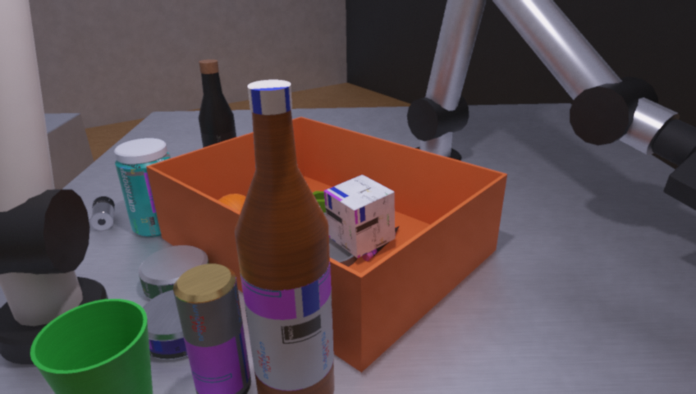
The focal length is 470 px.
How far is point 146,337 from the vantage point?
41.2 cm

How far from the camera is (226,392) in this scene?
1.441ft

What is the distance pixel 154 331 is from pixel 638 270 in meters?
0.610

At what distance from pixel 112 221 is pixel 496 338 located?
0.591m

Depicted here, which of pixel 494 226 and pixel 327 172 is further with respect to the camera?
pixel 327 172

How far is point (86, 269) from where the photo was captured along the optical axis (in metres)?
0.656

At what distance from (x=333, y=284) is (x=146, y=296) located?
280mm

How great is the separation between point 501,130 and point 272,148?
36.36 inches

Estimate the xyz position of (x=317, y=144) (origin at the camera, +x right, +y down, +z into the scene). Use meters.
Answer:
(-0.056, -0.096, 0.860)

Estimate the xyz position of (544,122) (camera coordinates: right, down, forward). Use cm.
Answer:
(49.5, -18.7, 119.5)

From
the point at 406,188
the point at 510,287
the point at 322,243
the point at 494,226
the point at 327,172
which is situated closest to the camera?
the point at 322,243

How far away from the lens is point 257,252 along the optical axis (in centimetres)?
35.7

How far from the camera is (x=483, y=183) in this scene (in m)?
0.655

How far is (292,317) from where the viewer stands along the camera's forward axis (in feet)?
1.255

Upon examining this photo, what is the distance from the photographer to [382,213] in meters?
0.641

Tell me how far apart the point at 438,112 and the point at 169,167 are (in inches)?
18.06

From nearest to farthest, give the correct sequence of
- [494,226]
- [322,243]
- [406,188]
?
[322,243]
[494,226]
[406,188]

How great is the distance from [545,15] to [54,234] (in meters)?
0.662

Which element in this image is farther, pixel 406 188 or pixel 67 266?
pixel 406 188

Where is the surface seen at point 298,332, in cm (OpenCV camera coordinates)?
(-4.1, 11.1, 39.1)

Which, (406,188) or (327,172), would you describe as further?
(327,172)

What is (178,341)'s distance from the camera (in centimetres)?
49.3

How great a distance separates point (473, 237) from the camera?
0.606 meters
